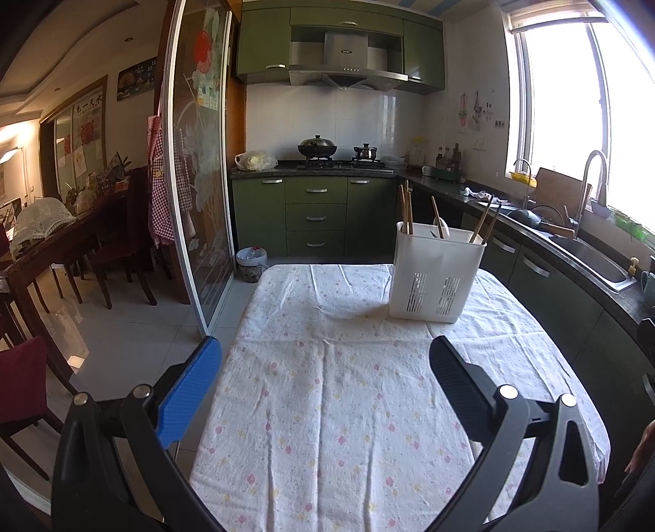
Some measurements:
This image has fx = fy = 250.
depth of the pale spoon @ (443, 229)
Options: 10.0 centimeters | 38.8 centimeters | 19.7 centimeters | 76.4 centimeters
38.8 centimeters
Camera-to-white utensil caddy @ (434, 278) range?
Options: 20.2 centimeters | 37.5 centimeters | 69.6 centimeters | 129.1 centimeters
37.5 centimeters
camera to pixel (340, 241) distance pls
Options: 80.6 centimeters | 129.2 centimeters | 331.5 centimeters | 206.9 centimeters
206.9 centimeters
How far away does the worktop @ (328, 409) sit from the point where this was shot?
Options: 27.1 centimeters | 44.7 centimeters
27.1 centimeters
